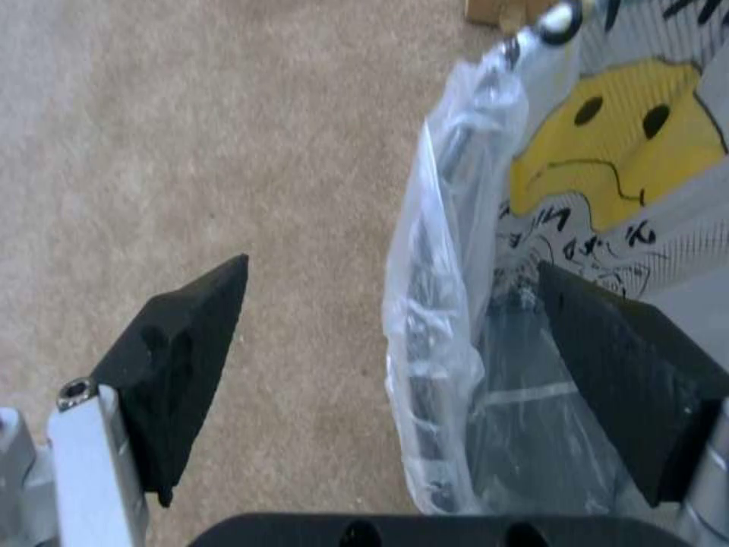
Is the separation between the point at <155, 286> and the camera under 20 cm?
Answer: Nope.
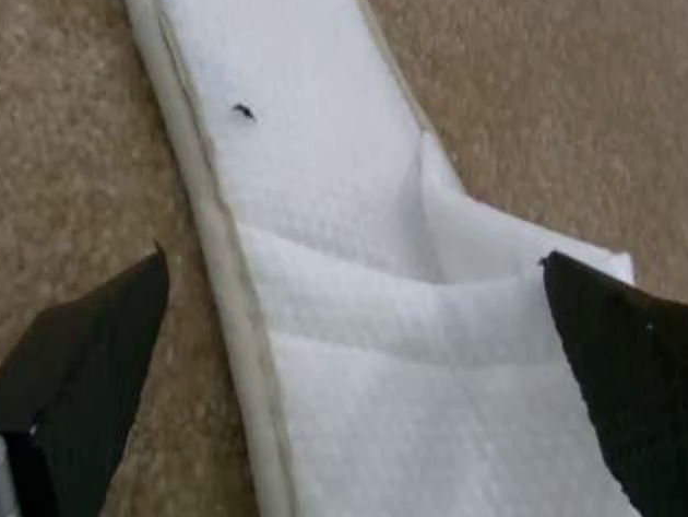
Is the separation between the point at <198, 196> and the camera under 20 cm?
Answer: Yep.
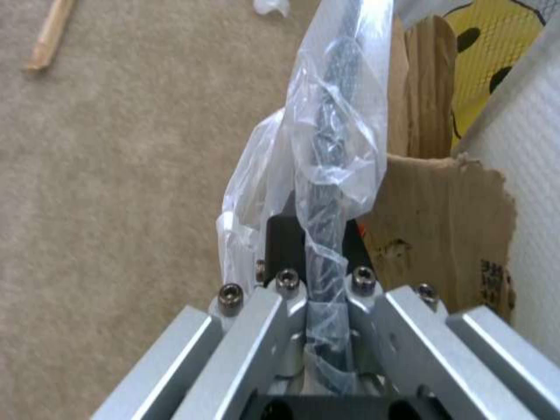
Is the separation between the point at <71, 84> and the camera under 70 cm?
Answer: Yep.
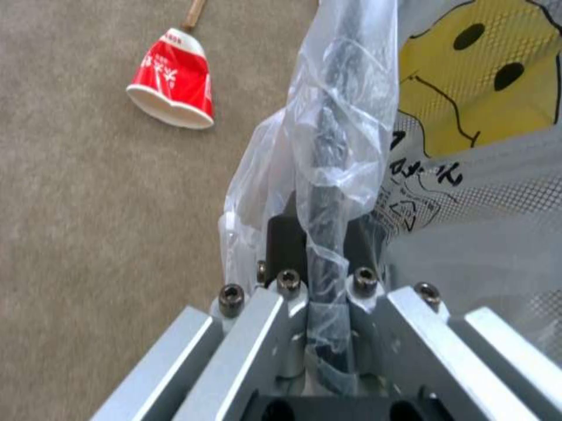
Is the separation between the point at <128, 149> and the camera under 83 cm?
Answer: Yep.
